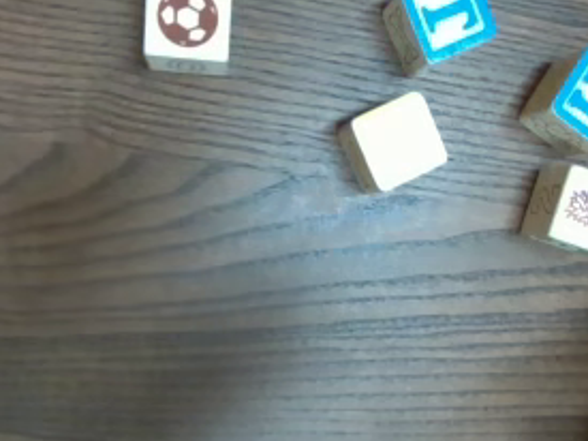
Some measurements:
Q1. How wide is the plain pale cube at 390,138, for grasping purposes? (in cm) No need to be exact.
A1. 3 centimetres.

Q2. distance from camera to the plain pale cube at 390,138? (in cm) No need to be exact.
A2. 26 centimetres.

